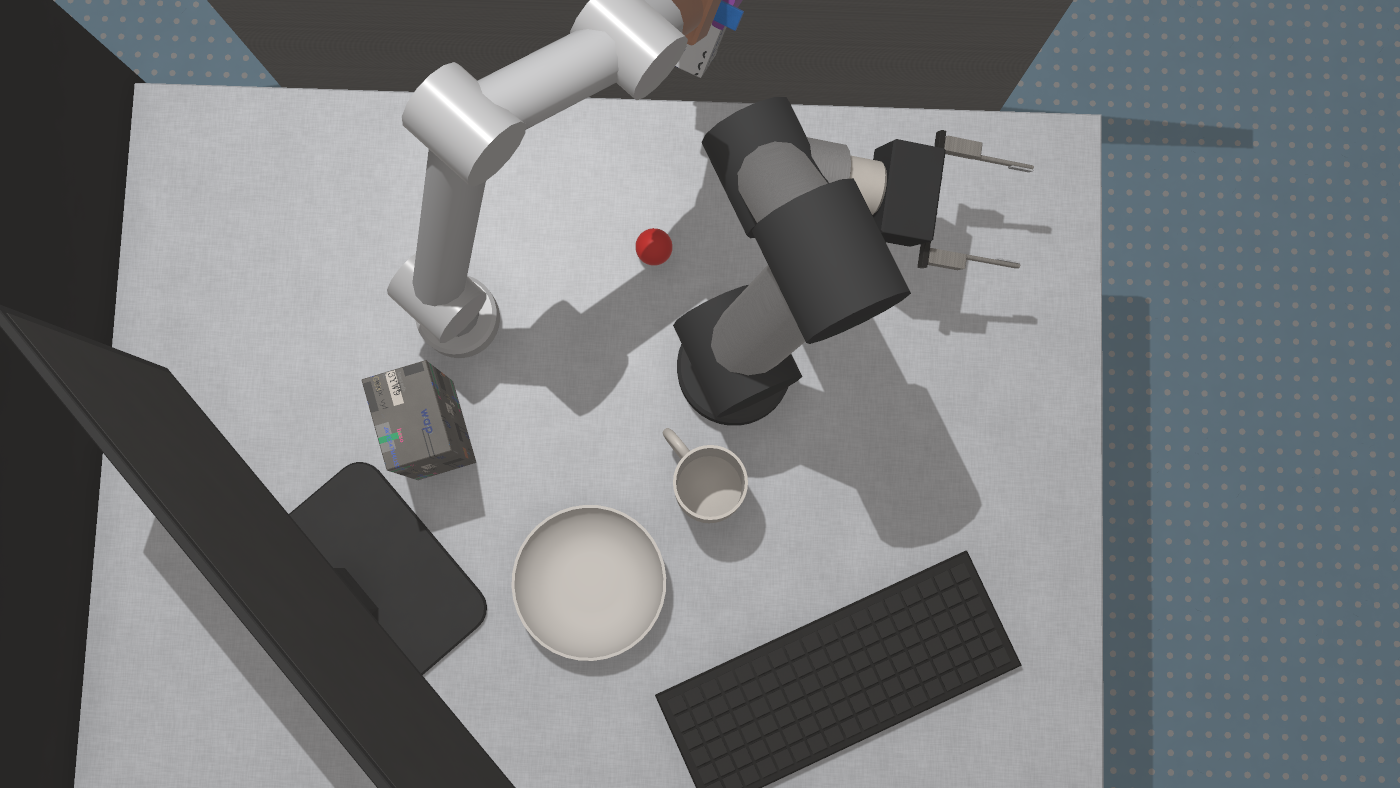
Measure how much further back the keyboard at [839, 678] is relative to the monitor at [285, 565]. A rough figure will do. -> approximately 23 centimeters
how far away is the mug at [707, 480] from the camera in this shot
A rough figure will do. -> approximately 147 centimeters
What's the range from the camera to the bowl at [588, 582]? A rough figure will do. -> approximately 146 centimeters
Of the spot at [530, 439] and the spot at [117, 372], which is a longer way from the camera? -> the spot at [530, 439]
